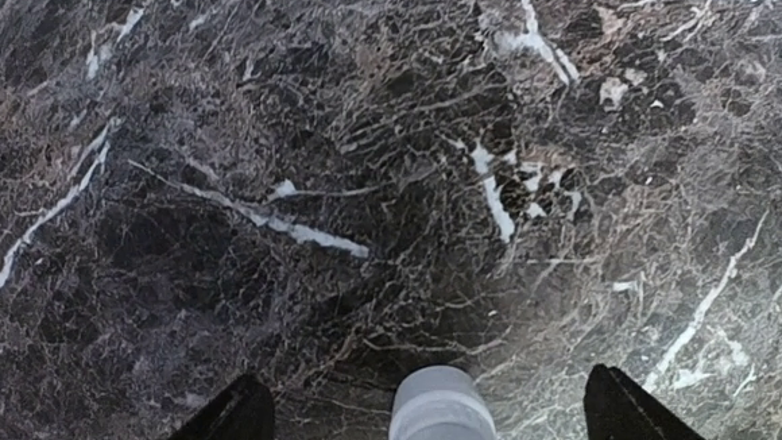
> sideways offset the small white bottle vs gripper
(Unit: cm)
Probably 0.3 cm right.
> How far in front of the end effector tip, along its axis, is the small white bottle in cm?
Estimated 0.5 cm.
